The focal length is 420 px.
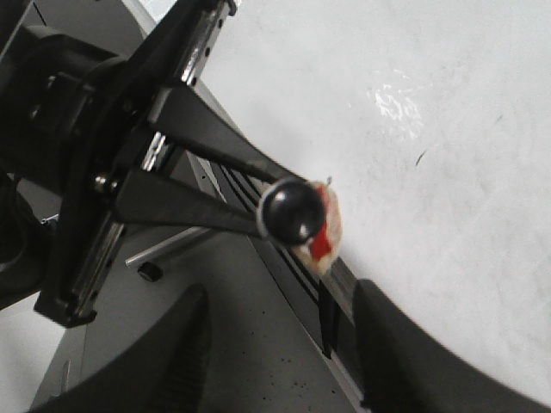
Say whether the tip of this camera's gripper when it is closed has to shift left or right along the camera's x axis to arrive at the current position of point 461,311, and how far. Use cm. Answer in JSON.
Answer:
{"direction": "right", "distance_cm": 9.4}

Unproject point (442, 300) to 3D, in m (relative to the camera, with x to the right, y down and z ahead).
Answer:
(0.088, 0.055, 0.228)

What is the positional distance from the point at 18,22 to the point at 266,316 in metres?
1.16

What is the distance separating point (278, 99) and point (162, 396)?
0.29 meters

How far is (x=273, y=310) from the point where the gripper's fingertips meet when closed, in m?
1.15

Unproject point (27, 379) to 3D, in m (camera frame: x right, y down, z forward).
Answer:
(-0.231, 0.167, 0.390)

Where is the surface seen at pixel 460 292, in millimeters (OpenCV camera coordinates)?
(95, 50, 222)

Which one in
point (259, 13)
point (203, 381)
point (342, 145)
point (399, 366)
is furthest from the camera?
point (259, 13)

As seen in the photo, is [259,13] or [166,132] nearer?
[166,132]

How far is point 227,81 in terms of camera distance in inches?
15.30

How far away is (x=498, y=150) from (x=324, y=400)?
39.11 inches

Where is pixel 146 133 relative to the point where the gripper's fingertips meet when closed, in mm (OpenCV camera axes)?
(-53, -57, 51)

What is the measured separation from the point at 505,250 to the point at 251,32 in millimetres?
273

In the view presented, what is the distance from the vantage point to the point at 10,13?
126 mm

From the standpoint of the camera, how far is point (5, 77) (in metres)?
0.17

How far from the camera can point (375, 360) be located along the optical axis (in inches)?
3.49

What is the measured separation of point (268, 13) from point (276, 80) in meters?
0.06

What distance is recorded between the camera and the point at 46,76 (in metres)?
0.16

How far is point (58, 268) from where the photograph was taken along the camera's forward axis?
170 millimetres

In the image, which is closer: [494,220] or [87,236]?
[87,236]

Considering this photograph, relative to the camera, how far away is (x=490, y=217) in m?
0.21

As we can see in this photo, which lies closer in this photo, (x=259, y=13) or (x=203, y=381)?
(x=203, y=381)

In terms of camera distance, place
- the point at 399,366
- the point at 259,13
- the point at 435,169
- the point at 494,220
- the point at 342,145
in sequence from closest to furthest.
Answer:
the point at 399,366, the point at 494,220, the point at 435,169, the point at 342,145, the point at 259,13

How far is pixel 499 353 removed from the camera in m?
0.21

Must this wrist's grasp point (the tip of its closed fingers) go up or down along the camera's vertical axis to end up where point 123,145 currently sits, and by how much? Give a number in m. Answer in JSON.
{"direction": "up", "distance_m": 0.052}

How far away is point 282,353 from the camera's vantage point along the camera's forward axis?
1149 millimetres
